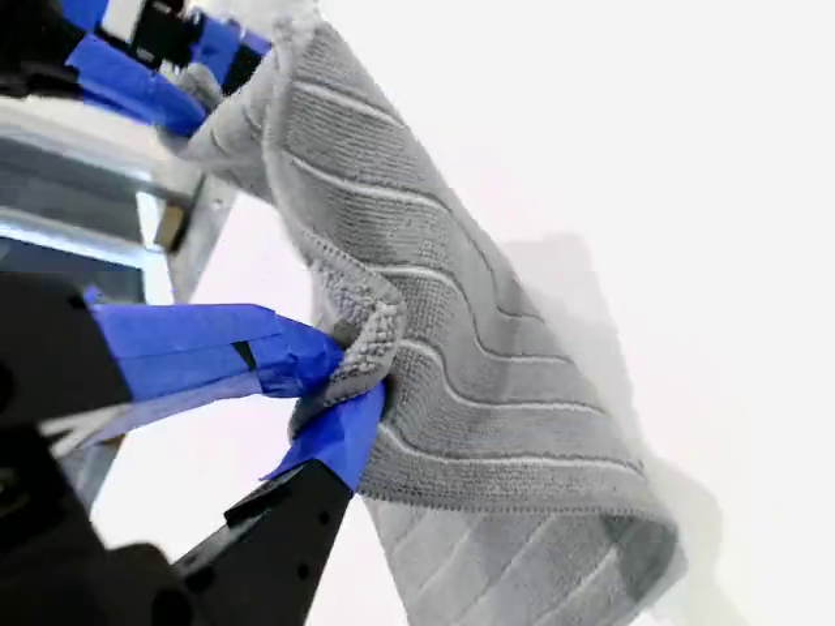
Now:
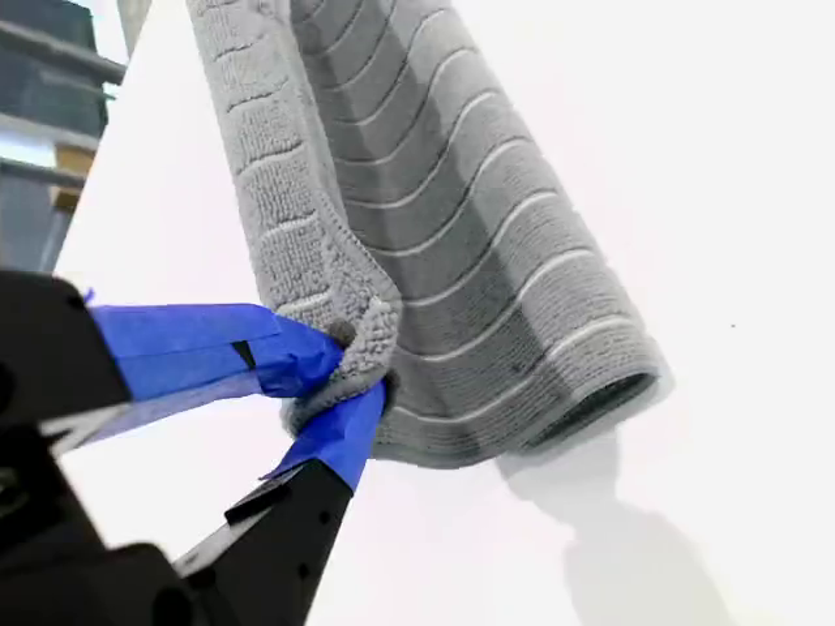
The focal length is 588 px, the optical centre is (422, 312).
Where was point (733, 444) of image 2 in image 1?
out of view
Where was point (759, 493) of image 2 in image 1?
out of view
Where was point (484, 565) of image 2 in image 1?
out of view
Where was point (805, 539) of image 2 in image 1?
out of view
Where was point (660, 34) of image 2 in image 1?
[588, 356]
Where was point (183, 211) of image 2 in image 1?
[220, 473]
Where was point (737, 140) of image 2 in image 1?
[654, 444]
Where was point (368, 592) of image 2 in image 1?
out of view
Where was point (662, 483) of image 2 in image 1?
out of view
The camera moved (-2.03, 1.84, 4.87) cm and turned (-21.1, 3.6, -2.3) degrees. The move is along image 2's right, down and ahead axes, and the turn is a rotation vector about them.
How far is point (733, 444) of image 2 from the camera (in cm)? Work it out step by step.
In image 1: out of view, so can't triangulate
Depth by eye: about 16.2 cm
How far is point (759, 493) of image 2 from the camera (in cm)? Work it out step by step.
In image 1: out of view, so can't triangulate
Depth by eye: about 15.7 cm
